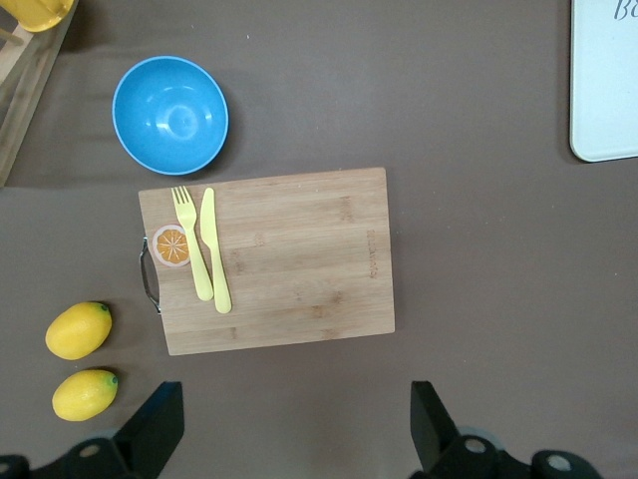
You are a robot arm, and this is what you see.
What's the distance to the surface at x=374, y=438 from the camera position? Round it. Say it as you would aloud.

Sixty-one centimetres

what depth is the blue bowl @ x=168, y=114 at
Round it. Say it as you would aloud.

Forty-nine centimetres

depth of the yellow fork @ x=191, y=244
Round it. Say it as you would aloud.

Fifty-two centimetres

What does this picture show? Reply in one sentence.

A wooden cutting board with a yellow fork and knife lies on a grey surface near a blue bowl and two lemons, with dark gripper parts at the bottom edge.

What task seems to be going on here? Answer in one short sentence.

A robot seems to be handling or arranging kitchen items on a tabletop.

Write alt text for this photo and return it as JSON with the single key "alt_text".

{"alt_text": "Overhead view of a wooden cutting board holding a yellow fork and knife, with a blue bowl and two lemons nearby on a grey surface."}

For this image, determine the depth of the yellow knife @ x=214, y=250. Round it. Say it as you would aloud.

Fifty-two centimetres

